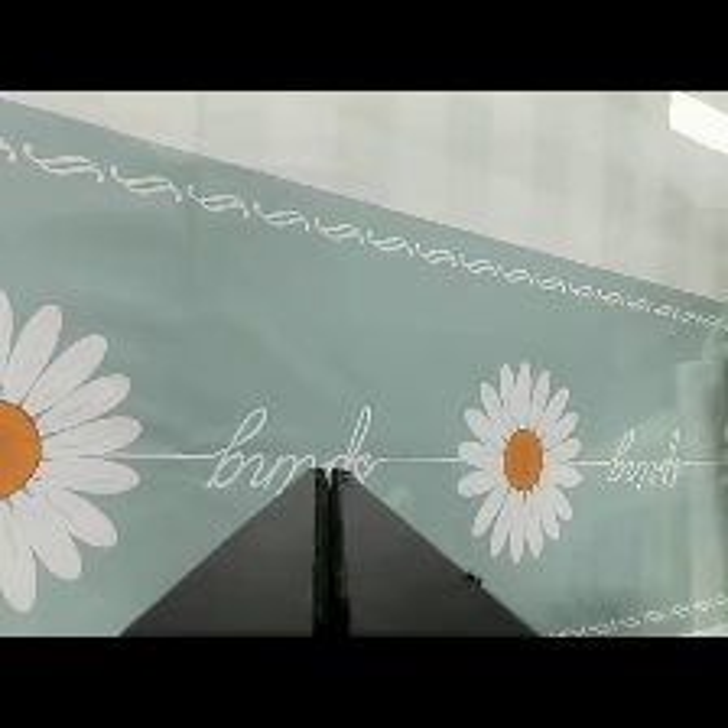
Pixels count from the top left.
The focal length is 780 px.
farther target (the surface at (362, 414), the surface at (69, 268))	surface at (362, 414)
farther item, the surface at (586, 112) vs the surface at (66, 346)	surface at (586, 112)
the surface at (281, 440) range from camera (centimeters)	37.0
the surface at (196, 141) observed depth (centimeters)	34.6
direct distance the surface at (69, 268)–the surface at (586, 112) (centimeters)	38.1
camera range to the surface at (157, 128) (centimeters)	33.5
